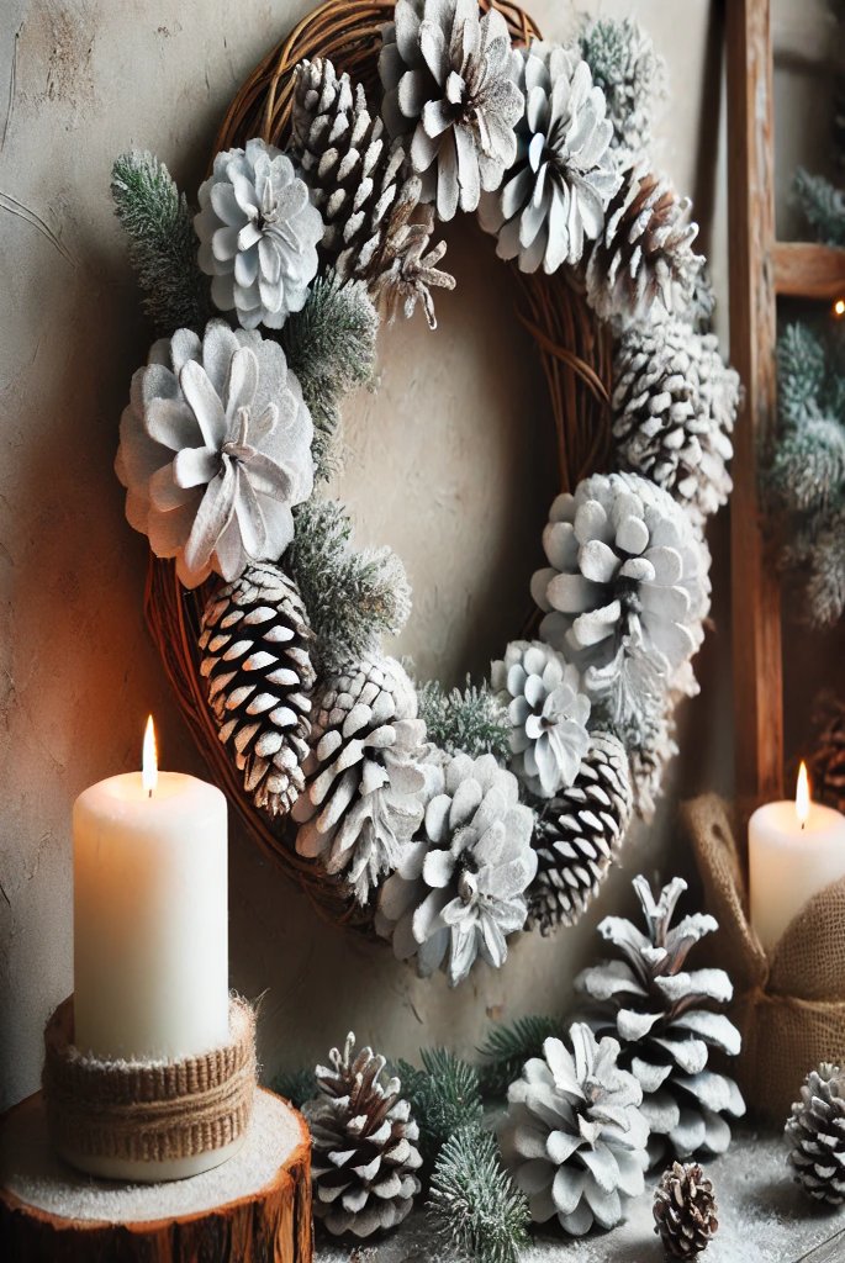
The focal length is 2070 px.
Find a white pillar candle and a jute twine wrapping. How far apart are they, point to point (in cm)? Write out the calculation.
White pillar candle: at (149, 915), depth ≈ 87.0 cm
Jute twine wrapping: at (148, 1095), depth ≈ 87.0 cm
Difference across the image ≈ 7.5 cm
Depth difference = 87.0 - 87.0 = 0.0 cm
Total distance = sqrt(difference across the image^2 + depth difference^2) = sqrt(7.5^2 + 0.0^2) = 7.5 cm
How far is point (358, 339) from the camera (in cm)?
95.7
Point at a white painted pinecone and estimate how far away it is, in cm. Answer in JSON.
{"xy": [669, 1023], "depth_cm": 107.8}
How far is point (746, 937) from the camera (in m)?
1.121
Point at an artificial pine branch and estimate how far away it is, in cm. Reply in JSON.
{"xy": [329, 354], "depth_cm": 95.8}
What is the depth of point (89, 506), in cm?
96.4
